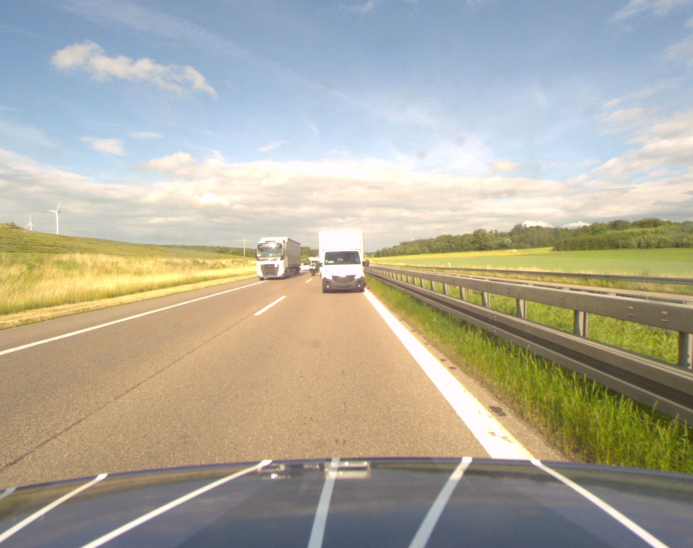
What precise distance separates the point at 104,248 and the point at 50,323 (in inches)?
2851

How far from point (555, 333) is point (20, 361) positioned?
9052 millimetres

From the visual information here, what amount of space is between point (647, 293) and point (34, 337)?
82.9 ft

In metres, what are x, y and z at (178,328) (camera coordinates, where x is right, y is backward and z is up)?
(-4.42, -10.14, -1.43)

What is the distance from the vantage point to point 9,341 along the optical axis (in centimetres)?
930

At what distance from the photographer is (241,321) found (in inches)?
432

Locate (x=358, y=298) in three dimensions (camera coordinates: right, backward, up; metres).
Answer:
(0.49, -16.64, -1.04)

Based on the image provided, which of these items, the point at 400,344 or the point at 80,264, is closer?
the point at 400,344

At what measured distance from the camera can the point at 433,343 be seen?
7501 millimetres

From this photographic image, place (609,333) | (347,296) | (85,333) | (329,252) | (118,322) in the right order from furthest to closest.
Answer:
1. (329,252)
2. (347,296)
3. (118,322)
4. (85,333)
5. (609,333)

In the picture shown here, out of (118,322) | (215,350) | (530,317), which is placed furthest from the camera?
(118,322)

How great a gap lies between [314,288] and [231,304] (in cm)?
782

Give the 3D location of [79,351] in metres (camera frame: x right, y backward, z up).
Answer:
(-5.42, -7.77, -1.56)

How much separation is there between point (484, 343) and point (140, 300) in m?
16.9

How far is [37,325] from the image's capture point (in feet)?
38.4

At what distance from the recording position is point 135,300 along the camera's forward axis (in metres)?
18.4

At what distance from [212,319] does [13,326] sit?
6.00 meters

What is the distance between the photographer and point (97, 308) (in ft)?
50.2

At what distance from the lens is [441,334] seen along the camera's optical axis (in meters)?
7.56

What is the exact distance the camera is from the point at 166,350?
760 cm

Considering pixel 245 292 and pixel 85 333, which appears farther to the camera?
pixel 245 292

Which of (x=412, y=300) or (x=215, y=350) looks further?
(x=412, y=300)

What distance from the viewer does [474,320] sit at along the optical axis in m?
6.25
